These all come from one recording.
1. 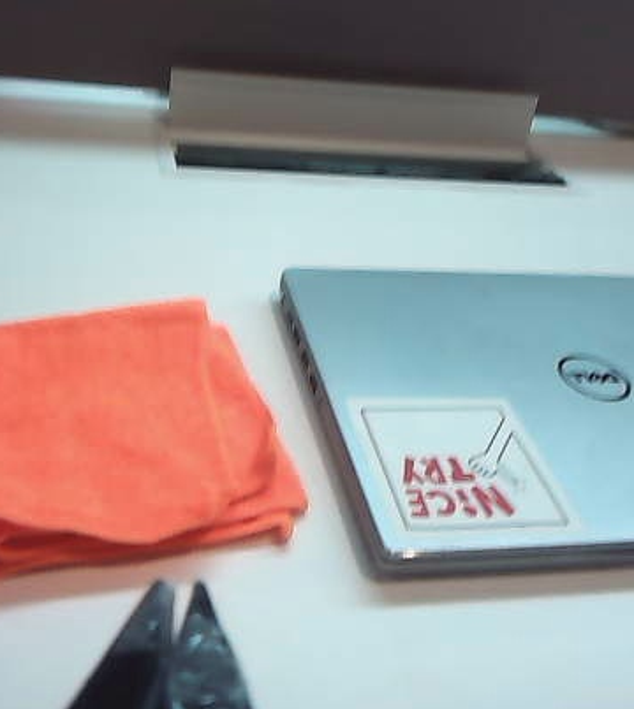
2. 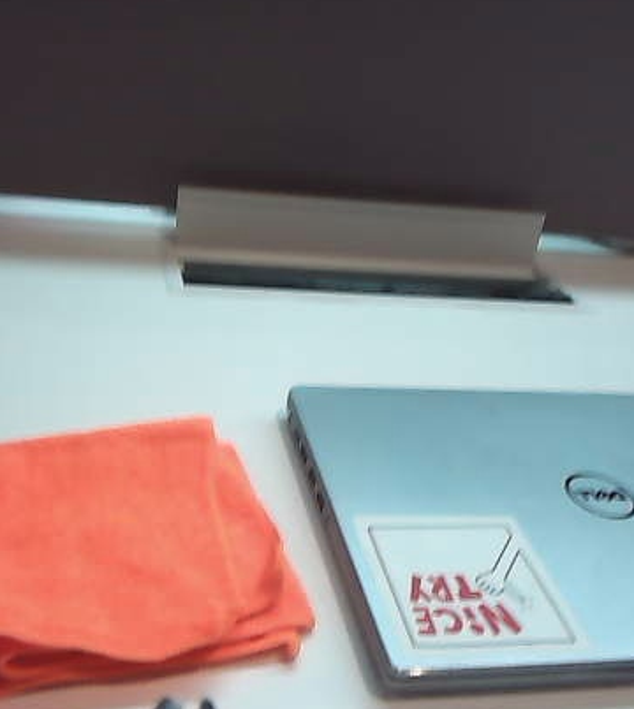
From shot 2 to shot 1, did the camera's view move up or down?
down
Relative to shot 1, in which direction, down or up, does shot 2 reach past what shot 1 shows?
up
